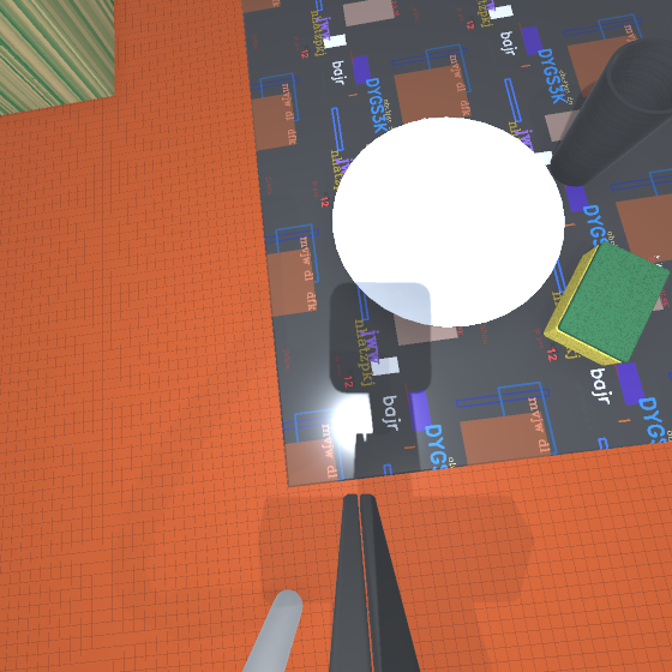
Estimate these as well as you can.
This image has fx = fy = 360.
1. does the point at 85,574 sit closer to the lens than the point at 471,300 does
Reply YES or NO.
NO.
2. does the plate at pixel 448,222 sit closer to the lens than the sponge at pixel 607,304 does
Reply YES or NO.
NO.
3. does the point at 565,616 sit closer to the lens than the point at 384,375 does
Reply YES or NO.
NO.
